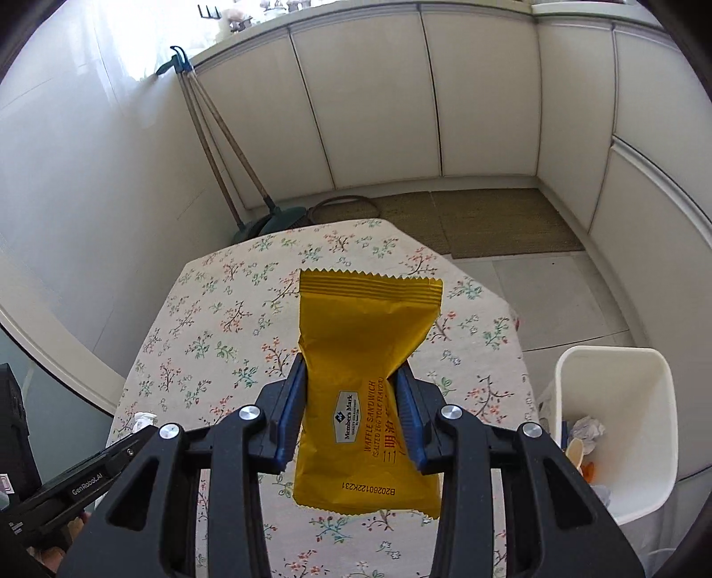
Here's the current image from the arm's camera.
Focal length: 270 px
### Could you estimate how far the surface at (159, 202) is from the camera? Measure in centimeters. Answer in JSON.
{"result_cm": 61.2}

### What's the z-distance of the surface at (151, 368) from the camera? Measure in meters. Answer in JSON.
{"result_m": 0.365}

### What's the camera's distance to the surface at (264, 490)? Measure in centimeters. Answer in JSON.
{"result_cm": 22.6}

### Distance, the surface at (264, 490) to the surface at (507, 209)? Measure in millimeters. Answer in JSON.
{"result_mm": 1038}

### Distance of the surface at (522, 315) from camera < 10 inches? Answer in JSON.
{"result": false}

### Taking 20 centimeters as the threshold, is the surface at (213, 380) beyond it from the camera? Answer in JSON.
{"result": true}

